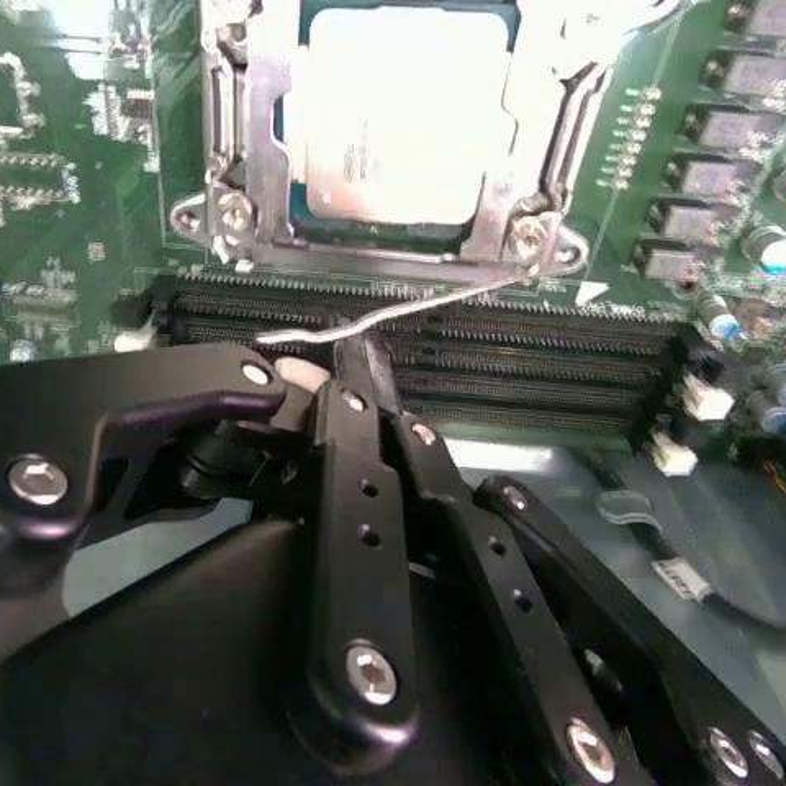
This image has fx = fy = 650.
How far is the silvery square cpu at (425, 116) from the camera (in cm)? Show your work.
Actual size ≈ 4.6 cm
Edge pixels: (292, 112), (510, 119)
Size in pixels = √((510 - 292)² + (119 - 112)²) = 218 px
Distance from the camera = focal length × actual size / size in pixels = 650 × 4.6 / 218 = 13.7 cm
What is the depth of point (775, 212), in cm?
15.0
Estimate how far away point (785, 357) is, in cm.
17.5
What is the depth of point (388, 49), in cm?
12.9
